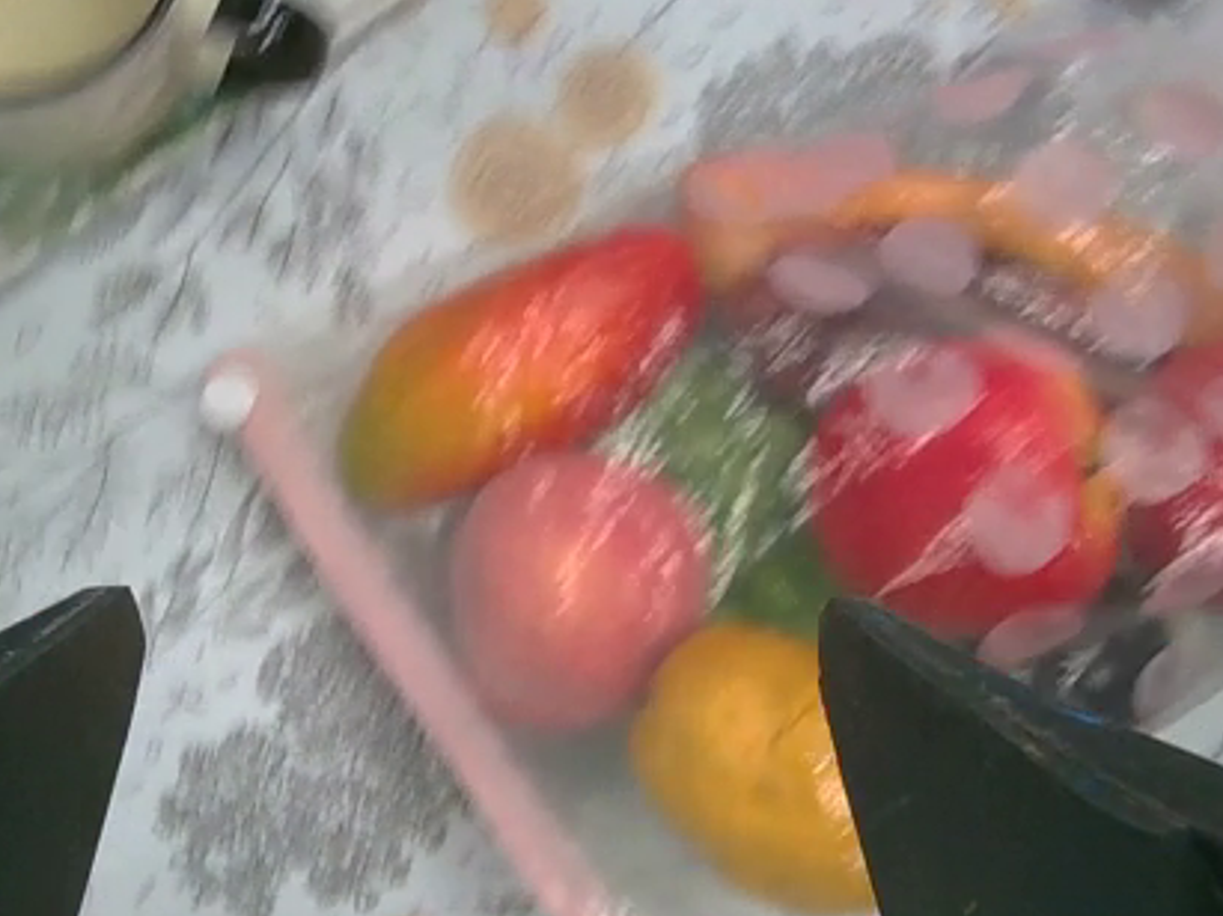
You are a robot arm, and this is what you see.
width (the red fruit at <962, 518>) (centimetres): 6.3
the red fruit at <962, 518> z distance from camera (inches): 10.9
